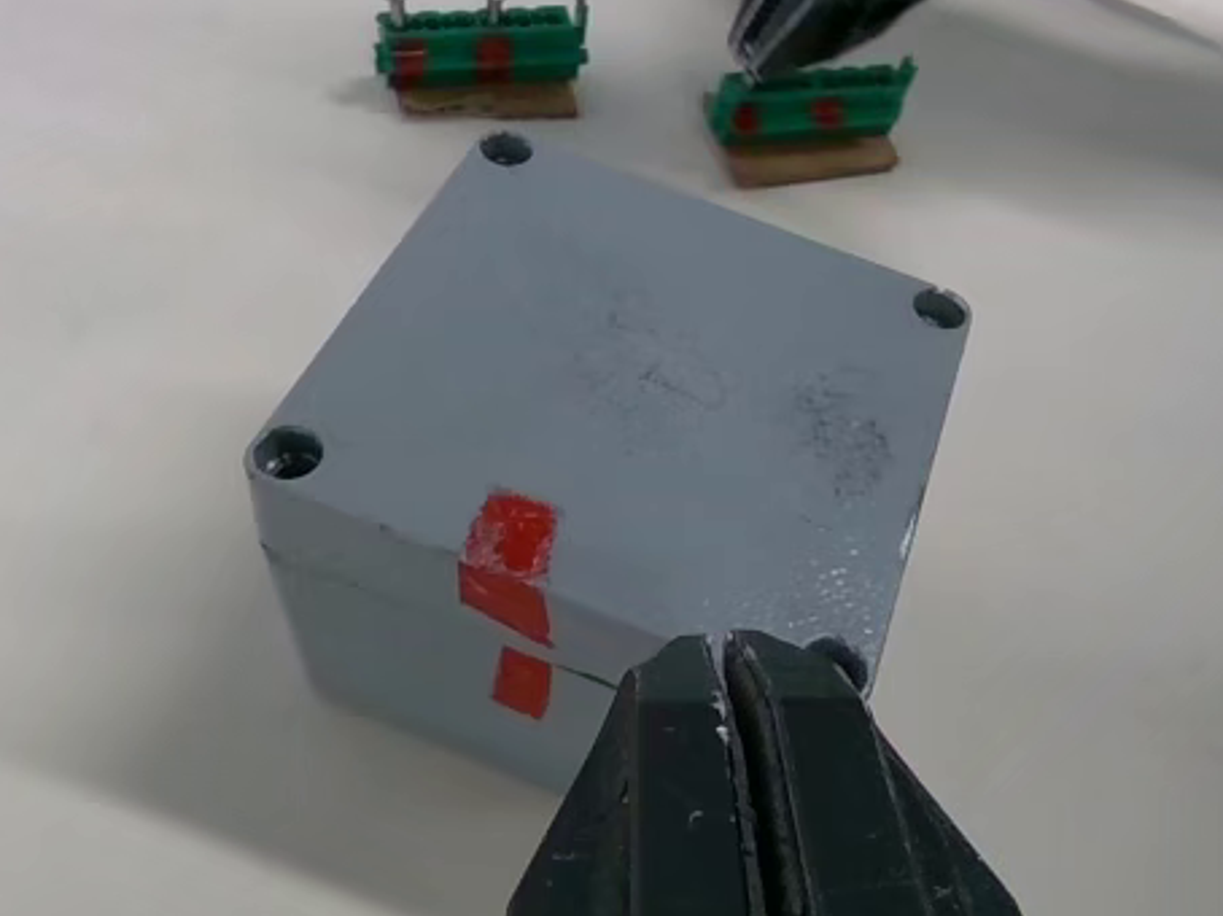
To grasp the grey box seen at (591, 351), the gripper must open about 74 mm.
